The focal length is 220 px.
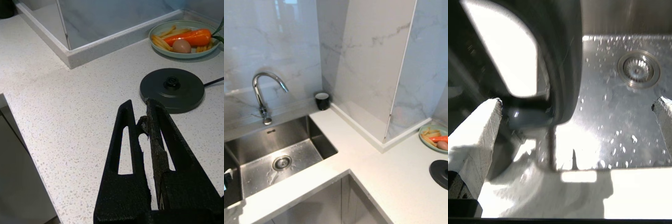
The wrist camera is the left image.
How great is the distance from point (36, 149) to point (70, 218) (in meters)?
0.15

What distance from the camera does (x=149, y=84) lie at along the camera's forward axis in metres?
0.49

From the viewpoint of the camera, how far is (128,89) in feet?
1.67

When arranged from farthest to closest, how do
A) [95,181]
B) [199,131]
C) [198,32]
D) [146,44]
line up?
[146,44], [198,32], [199,131], [95,181]

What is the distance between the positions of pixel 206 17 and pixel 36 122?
1.834 ft

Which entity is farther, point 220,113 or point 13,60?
point 13,60

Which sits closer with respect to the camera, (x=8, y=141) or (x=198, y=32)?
(x=198, y=32)

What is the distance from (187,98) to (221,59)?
0.20m

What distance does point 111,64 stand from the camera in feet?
1.93

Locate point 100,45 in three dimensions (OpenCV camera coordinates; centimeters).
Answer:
(-2.8, -17.6, 60.1)

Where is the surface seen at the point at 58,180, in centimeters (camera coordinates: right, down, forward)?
(-8.5, 11.1, 36.8)

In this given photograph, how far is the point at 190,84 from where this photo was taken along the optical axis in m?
0.47

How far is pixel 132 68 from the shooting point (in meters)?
0.57

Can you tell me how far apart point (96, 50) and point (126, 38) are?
9.7 centimetres

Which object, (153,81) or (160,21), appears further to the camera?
(160,21)

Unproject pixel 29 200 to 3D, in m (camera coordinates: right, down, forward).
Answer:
(-0.313, 0.341, 0.876)

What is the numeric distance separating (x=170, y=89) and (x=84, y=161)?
0.23 metres

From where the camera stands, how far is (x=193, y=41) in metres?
0.57

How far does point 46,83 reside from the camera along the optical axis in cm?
56.0

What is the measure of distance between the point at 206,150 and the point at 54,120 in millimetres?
297

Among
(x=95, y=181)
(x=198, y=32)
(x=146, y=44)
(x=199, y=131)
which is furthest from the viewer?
(x=146, y=44)

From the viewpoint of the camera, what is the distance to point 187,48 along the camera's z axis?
55.0 centimetres

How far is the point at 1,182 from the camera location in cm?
73.7
